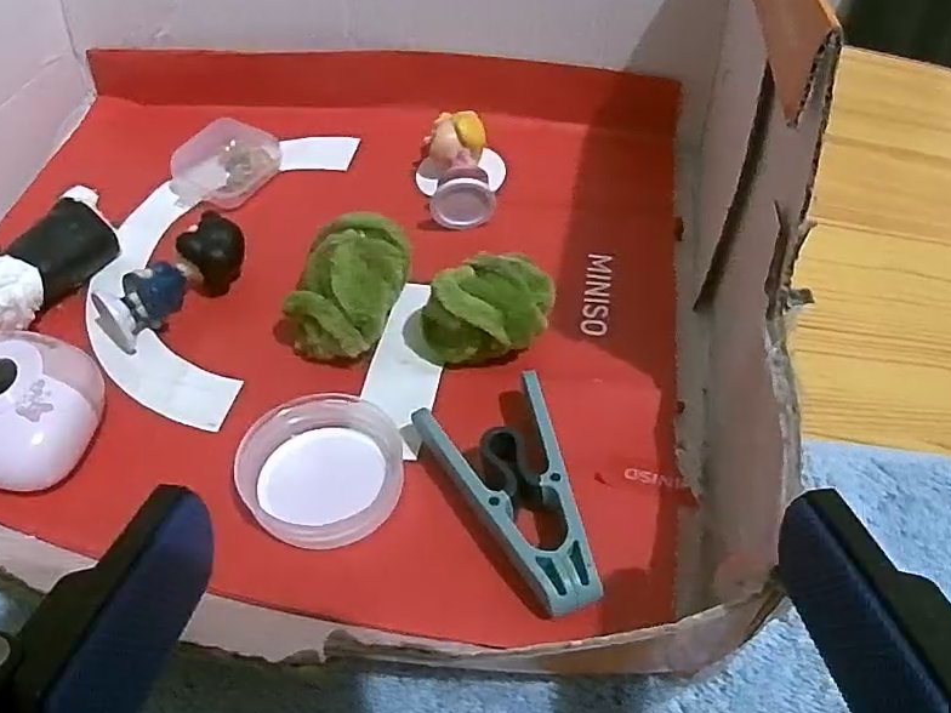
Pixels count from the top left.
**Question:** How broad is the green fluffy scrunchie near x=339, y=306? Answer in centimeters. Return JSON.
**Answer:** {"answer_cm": 2.6}

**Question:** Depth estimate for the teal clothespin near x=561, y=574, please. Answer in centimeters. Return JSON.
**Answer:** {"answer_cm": 15.6}

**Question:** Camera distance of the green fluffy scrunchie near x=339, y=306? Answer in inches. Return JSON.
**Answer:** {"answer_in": 7.4}

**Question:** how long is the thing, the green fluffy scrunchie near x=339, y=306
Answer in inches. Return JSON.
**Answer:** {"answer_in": 1.7}

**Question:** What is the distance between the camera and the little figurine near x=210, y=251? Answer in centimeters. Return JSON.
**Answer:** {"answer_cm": 20.5}

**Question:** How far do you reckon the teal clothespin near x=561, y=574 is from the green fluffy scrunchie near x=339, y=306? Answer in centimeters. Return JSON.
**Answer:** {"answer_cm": 8.7}

